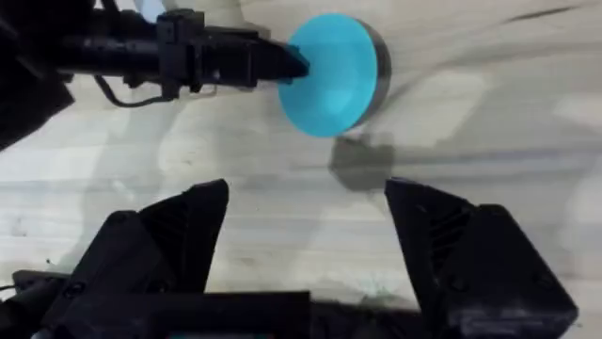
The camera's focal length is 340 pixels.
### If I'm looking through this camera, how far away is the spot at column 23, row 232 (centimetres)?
55.9 cm

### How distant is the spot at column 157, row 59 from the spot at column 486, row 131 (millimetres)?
296 mm

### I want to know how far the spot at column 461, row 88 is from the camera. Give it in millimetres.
314 mm

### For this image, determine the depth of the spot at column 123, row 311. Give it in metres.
0.096 m

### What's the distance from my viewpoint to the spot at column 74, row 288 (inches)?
4.4 in

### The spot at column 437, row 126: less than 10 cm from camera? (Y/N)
N

